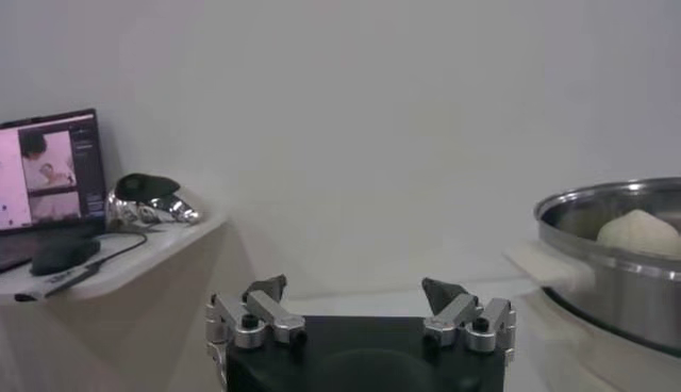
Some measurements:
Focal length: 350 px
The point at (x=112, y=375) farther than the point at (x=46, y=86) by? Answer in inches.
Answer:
4.8 inches.
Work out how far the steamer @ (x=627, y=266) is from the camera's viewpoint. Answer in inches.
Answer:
10.4 inches.
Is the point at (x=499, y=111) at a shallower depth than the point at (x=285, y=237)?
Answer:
Yes.
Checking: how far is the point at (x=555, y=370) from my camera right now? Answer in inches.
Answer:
14.8 inches.
